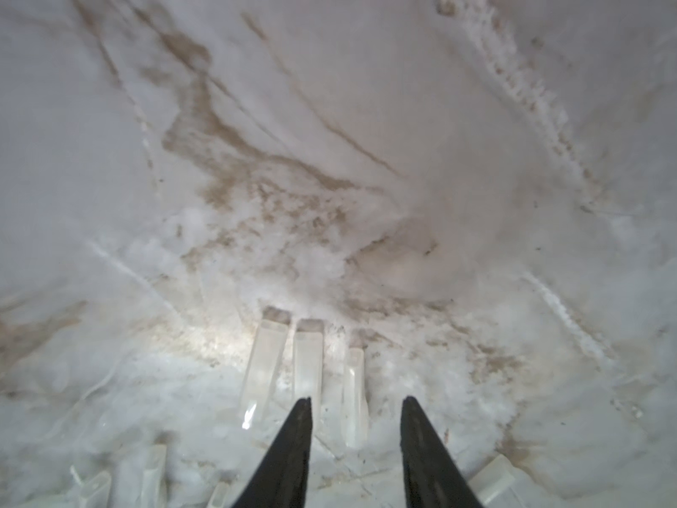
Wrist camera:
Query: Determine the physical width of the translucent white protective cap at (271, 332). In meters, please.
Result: 0.013 m.
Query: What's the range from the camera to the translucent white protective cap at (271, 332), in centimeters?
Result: 11.4 cm.
